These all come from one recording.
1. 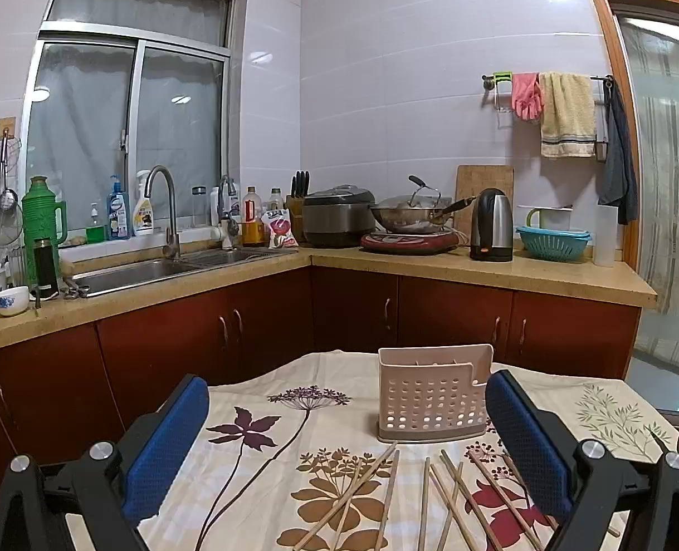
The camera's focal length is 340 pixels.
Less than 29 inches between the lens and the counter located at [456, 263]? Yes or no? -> no
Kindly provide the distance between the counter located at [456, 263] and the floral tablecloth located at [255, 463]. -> About 32 inches apart.
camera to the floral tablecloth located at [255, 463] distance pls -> About 18 inches.
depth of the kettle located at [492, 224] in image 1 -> 39 inches.
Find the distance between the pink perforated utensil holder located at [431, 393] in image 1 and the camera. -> Roughly 19 inches.
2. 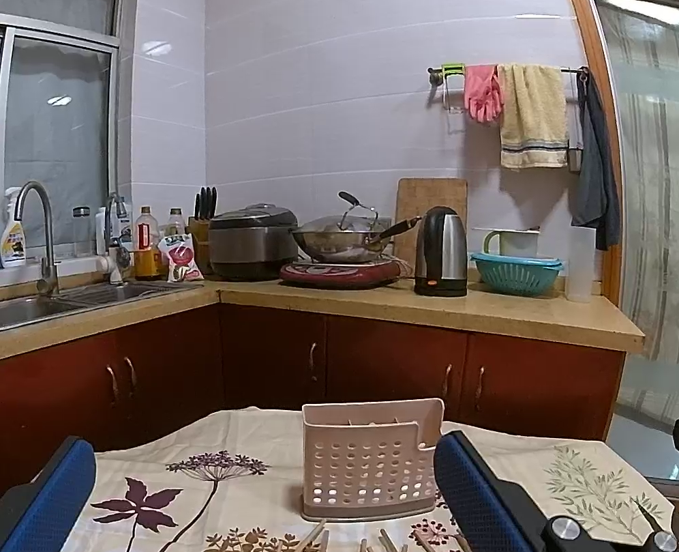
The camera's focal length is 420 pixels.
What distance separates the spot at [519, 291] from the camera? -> The spot at [519, 291] sits about 45 inches away.
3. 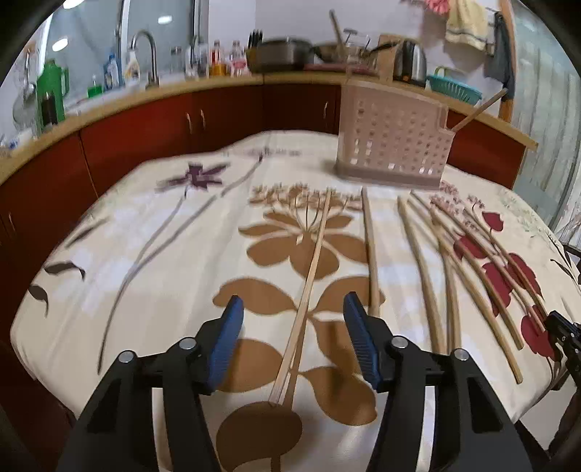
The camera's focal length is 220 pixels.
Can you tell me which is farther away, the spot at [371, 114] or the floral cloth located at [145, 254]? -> Looks like the spot at [371, 114].
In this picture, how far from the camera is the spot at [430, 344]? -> Close to 5 inches.
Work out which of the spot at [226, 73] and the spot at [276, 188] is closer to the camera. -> The spot at [276, 188] is in front.
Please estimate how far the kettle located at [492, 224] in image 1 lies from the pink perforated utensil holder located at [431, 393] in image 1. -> Close to 28 inches.
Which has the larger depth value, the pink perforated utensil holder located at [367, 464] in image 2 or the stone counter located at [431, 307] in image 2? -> The stone counter is farther.
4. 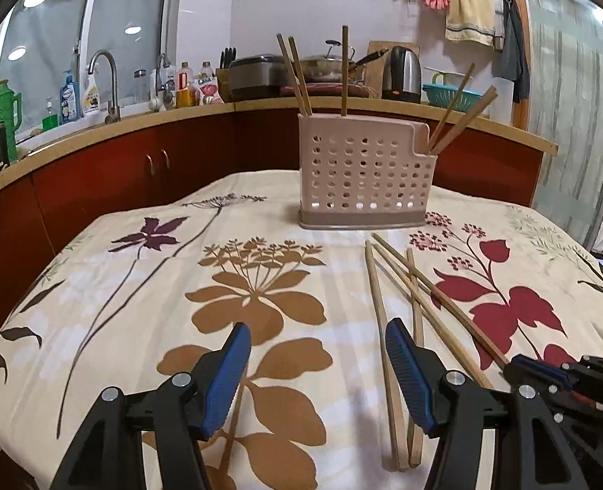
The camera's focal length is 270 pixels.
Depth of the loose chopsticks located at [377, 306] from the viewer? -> About 9 inches.
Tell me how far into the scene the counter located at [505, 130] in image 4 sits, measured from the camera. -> Somewhere near 21 inches.
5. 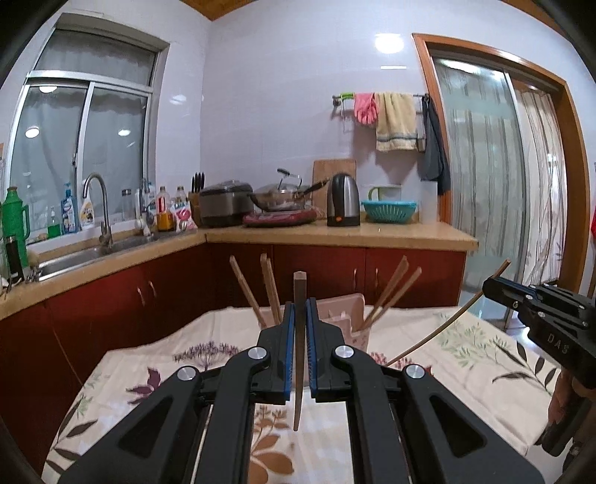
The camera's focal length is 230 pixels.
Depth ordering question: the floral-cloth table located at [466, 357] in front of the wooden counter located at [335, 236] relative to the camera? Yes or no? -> yes
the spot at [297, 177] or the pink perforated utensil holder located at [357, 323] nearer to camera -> The pink perforated utensil holder located at [357, 323] is nearer the lens.
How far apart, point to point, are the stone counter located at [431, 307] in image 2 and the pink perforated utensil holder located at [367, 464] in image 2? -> ~21 inches
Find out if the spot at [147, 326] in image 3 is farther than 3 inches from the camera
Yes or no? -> yes
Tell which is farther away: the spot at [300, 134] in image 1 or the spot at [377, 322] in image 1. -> I'd go with the spot at [300, 134] in image 1.
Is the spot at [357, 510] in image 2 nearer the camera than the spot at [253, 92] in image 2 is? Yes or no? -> yes
